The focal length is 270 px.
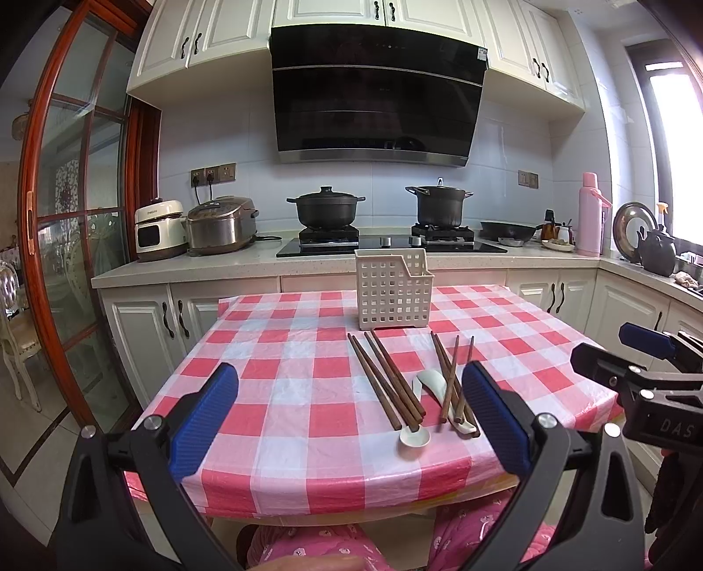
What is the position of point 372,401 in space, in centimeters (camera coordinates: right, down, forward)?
(2.8, 14.3, 32.7)

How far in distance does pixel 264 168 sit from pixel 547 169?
1.691 metres

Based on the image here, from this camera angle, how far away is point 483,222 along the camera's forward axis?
4.060 feet

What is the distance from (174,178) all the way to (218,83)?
1.811 feet

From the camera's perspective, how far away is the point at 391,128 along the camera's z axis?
1029 millimetres

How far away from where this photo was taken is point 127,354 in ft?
2.584

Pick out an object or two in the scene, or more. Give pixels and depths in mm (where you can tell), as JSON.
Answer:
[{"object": "table", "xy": [281, 333], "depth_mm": 521}, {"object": "wooden glass door", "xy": [79, 219]}, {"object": "pink flask", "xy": [589, 215]}, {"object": "rice cooker", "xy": [221, 224], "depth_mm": 891}, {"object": "white perforated utensil basket", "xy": [393, 289], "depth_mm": 504}]

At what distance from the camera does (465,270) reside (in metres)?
0.788

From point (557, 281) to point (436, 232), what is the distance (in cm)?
54.7

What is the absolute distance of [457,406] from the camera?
0.965ft

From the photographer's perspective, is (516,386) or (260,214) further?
(260,214)

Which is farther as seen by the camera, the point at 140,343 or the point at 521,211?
the point at 521,211

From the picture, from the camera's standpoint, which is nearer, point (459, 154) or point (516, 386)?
point (516, 386)

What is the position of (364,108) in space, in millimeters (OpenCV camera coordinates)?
(56, -756, 952)

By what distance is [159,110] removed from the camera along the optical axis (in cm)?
97.9

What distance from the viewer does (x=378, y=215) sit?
4.279ft

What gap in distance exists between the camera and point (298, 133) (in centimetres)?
101.4

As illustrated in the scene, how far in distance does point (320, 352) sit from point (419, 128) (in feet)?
3.512
